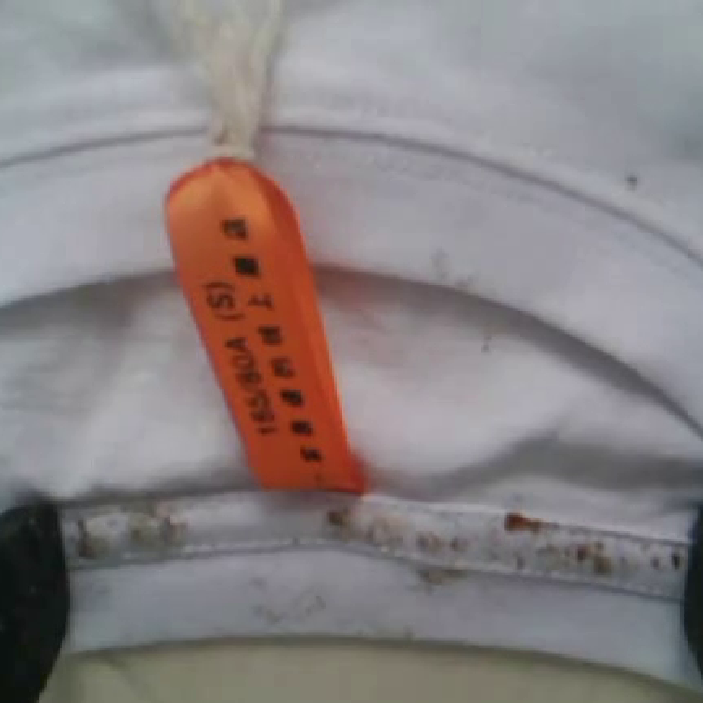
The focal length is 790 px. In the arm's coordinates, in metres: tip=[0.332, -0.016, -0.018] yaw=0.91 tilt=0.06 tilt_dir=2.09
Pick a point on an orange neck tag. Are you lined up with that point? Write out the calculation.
Orange neck tag: at (264, 340)
Where the gripper would land: (385, 565)
Gap right in the image ≈ -0.014 m
Gap up in the image ≈ 0.040 m
Image right, in the arm's axes = (cos(yaw), sin(yaw)) = (cos(0.91), sin(0.91)) = (0.614, 0.790)
Image up, in the arm's axes = (-sin(yaw), cos(yaw)) = (-0.790, 0.614)
Move = gap right * image right + gap up * image up = -0.014 * (0.614, 0.790) + 0.040 * (-0.790, 0.614) = (-0.040, 0.013) m
Target = tip + move = (0.332, -0.016) + (-0.040, 0.013) = (0.292, -0.003) m
Length of the move = sqrt((-0.040)^2 + 0.013^2) = 0.042 m
Lined up (within 0.02 m)? 0.042 >= 0.02, so no
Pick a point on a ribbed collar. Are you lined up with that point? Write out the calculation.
Ribbed collar: at (378, 558)
Where the gripper would land: (385, 565)
Gap right in the image ≈ -0.001 m
Gap up in the image ≈ 0.003 m
Image right, in the arm's axes = (cos(yaw), sin(yaw)) = (cos(0.91), sin(0.91)) = (0.614, 0.790)
Image up, in the arm's axes = (-sin(yaw), cos(yaw)) = (-0.790, 0.614)
Move = gap right * image right + gap up * image up = -0.001 * (0.614, 0.790) + 0.003 * (-0.790, 0.614) = (-0.003, 0.001) m
Target = tip + move = (0.332, -0.016) + (-0.003, 0.001) = (0.329, -0.015) m
Length of the move = sqrt((-0.003)^2 + 0.001^2) = 0.003 m
Lined up (within 0.02 m)? 0.003 < 0.02, so yes
